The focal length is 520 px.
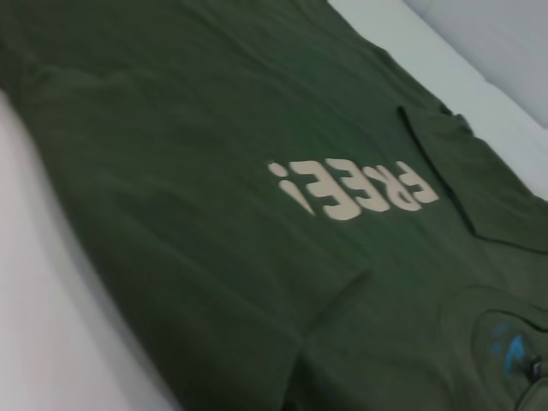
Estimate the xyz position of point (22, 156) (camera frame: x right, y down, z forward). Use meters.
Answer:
(-0.113, -0.024, 0.243)

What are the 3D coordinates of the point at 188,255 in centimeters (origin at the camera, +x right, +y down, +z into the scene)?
(-3.7, 2.2, 24.1)

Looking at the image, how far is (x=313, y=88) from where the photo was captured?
0.470 m

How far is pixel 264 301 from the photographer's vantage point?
0.802 ft

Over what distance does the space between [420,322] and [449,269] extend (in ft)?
0.251

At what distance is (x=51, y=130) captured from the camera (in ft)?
0.835

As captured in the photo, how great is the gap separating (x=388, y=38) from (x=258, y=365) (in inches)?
25.29

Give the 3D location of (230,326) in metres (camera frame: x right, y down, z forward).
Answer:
(-0.016, 0.050, 0.223)

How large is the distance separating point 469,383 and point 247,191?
161mm

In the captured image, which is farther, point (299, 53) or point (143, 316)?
point (299, 53)

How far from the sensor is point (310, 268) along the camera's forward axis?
281 millimetres

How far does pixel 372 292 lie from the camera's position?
0.973 feet

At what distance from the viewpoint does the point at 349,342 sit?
256 millimetres

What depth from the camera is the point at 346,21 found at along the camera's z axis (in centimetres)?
67.6

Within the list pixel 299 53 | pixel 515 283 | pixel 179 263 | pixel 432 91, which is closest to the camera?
pixel 179 263

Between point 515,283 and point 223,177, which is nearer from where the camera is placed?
point 223,177

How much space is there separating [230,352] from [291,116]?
0.781 ft

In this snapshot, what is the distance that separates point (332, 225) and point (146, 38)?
19.2 cm

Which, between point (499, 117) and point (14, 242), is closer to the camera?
point (14, 242)

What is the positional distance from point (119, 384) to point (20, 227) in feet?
0.253

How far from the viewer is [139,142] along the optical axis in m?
0.285

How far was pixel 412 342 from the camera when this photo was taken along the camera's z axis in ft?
0.925

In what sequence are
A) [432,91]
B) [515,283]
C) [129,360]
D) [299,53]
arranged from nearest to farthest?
[129,360], [515,283], [299,53], [432,91]
